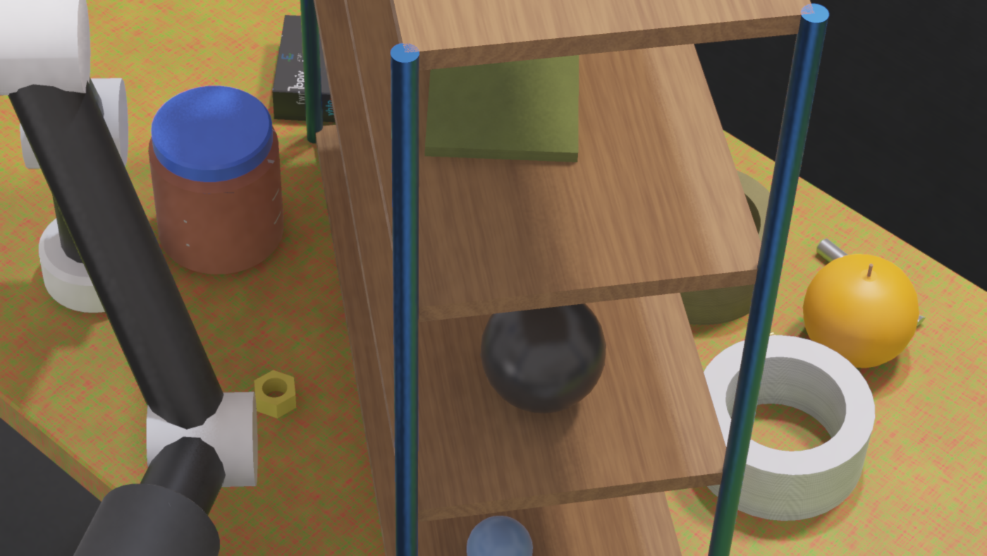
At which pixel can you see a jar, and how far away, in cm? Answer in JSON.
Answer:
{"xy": [216, 180], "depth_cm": 145.5}

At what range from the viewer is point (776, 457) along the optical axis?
54.08 inches

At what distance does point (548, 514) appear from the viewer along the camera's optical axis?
138.6 centimetres

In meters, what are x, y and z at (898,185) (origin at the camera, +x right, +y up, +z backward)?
(0.377, 0.086, -2.080)

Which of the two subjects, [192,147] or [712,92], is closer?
[192,147]

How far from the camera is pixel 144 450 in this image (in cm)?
142.4

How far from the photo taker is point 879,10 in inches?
77.51

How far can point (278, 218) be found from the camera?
1521 mm

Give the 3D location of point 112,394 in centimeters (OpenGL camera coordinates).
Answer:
(-24.8, -7.6, -145.4)

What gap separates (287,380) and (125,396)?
0.349 ft

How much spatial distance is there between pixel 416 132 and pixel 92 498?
152.4cm

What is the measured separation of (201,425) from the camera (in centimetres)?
129.0

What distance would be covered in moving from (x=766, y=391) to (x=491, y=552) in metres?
0.238

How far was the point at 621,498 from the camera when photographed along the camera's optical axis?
139.6cm

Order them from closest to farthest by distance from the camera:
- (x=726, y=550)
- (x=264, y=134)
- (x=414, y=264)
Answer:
(x=414, y=264)
(x=726, y=550)
(x=264, y=134)

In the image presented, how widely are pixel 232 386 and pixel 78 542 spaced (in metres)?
0.972

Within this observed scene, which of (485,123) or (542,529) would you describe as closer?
(485,123)

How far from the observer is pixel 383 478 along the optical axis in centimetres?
140.1

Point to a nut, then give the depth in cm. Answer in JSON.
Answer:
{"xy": [273, 384], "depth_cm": 145.4}
